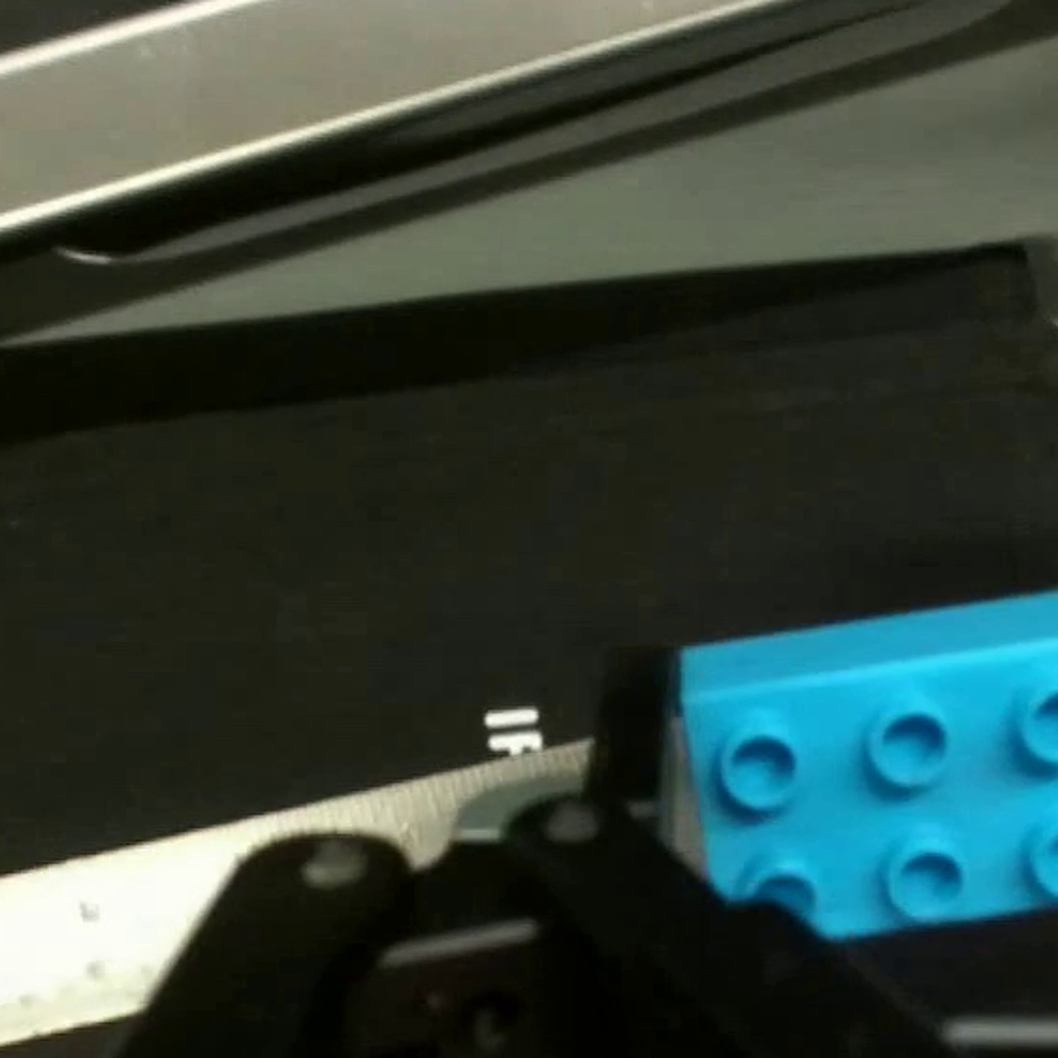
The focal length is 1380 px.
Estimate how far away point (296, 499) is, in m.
0.221
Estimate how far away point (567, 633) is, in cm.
22.5
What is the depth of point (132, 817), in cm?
22.8
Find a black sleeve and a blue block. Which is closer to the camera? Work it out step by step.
Black sleeve: pixel (373, 509), depth ≈ 22.1 cm
Blue block: pixel (981, 808), depth ≈ 16.0 cm
Compare the depths: 16.0 < 22.1
Answer: blue block
